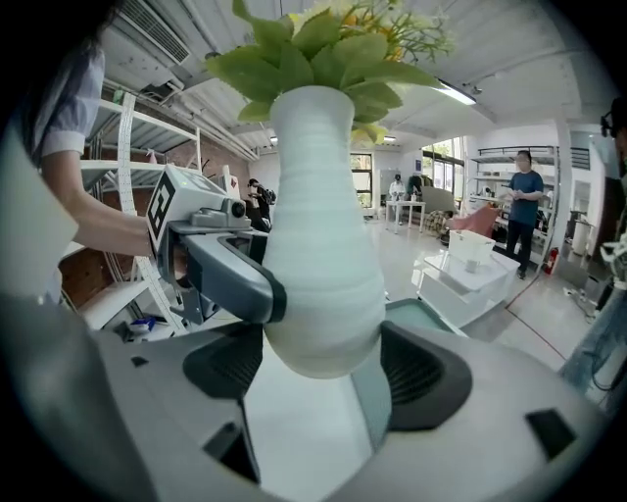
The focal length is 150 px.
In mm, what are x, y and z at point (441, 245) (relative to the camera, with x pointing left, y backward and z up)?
(-2370, -2410, 76)

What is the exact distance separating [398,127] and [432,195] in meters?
2.344

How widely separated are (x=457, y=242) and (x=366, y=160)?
189.25 inches

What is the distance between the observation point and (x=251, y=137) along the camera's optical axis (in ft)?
10.565

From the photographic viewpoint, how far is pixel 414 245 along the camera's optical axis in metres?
2.575

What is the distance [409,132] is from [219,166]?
15.804ft

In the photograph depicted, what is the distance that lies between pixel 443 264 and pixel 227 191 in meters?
2.907

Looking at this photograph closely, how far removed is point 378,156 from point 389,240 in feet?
11.664

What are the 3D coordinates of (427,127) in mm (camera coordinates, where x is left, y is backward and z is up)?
(-2909, -2765, 3274)

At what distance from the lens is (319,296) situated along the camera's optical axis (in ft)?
0.204

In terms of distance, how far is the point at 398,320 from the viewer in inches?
12.57

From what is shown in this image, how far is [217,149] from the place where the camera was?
104.78 inches

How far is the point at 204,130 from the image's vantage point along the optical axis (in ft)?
5.920

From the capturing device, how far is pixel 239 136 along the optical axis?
2.919m

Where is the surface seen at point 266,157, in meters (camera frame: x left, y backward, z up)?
(1.770, -4.371, 3.106)

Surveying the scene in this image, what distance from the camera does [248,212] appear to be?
213.9 cm

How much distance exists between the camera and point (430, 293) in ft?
3.376

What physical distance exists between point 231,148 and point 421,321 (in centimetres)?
469.2
